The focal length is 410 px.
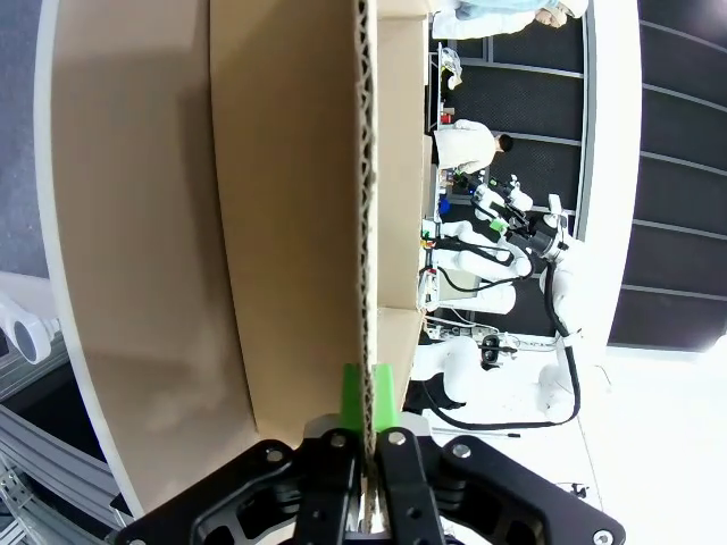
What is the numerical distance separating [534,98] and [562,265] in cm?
397.3

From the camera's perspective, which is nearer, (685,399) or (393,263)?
(393,263)

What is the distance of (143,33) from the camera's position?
0.493 feet

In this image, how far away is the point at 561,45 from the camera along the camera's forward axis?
3.778 meters

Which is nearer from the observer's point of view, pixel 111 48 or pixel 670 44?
pixel 111 48

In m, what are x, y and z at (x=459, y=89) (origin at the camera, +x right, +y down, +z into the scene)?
(1.106, -2.159, 4.275)

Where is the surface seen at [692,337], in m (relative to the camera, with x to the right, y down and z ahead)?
(4.703, 0.846, 4.488)

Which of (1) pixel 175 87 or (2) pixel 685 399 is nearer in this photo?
(1) pixel 175 87

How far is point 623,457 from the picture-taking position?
124.05 inches

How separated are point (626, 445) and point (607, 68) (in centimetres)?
399.1

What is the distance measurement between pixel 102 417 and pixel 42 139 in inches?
4.78

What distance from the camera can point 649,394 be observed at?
396.5 cm

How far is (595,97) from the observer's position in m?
3.713

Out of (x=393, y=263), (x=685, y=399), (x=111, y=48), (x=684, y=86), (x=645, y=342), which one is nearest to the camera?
(x=111, y=48)

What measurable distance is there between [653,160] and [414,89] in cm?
490.1

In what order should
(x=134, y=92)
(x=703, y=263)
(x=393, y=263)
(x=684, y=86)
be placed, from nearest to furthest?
(x=134, y=92), (x=393, y=263), (x=684, y=86), (x=703, y=263)

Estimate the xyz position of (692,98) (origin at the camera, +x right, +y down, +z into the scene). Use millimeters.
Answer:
(3921, -2143, 3404)

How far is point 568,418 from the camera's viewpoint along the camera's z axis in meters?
1.129

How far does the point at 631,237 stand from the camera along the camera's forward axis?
425.4 centimetres

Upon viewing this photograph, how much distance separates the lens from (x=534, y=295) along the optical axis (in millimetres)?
5108

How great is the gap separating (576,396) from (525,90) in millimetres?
4073

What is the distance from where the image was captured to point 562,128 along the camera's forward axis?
13.517 feet

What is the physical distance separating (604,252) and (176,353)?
16.707 ft
